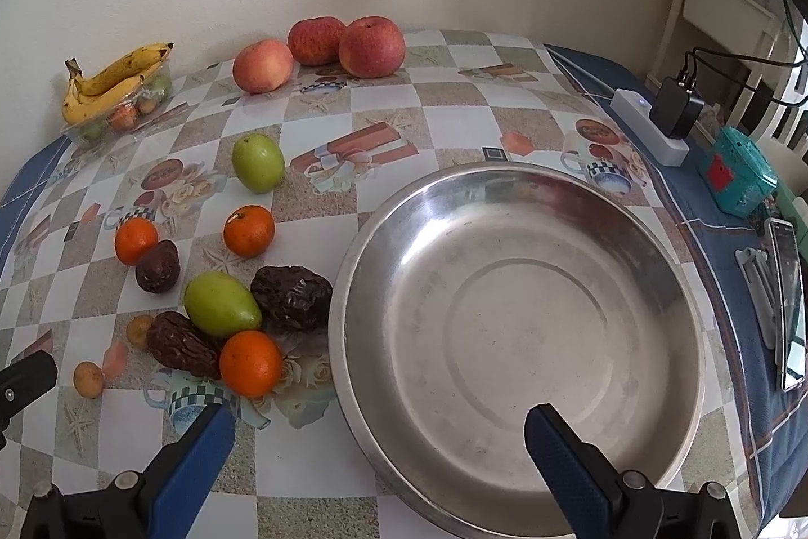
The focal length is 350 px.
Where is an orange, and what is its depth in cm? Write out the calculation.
Pixel: (248, 359)
Edges: (251, 330), (251, 397)
Span in pixels = 397 − 330 = 67 px
Physical span ≈ 3.5 cm
Distance from the camera = focal length × physical span ÷ span in pixels = 350 × 3.5 ÷ 67 = 18.3 cm
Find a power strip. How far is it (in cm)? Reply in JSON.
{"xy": [627, 105], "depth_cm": 28.2}
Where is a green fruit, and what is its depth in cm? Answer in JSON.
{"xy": [220, 305], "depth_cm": 18.2}
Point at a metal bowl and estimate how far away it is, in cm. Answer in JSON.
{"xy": [492, 293], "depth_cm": 20.9}
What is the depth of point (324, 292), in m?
0.187
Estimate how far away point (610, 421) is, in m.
0.166
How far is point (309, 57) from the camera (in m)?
0.342
